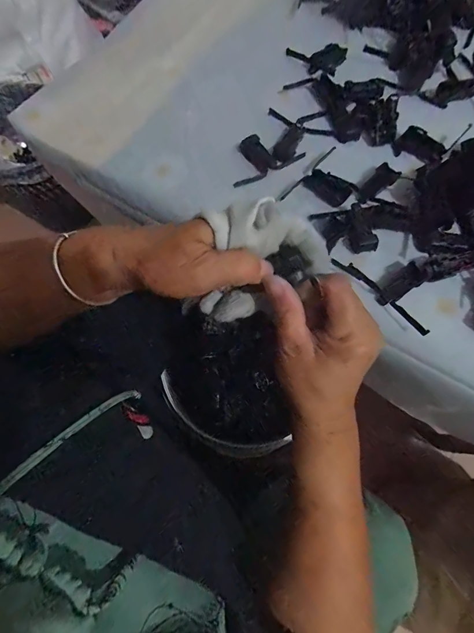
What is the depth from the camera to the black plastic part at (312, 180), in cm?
32.7
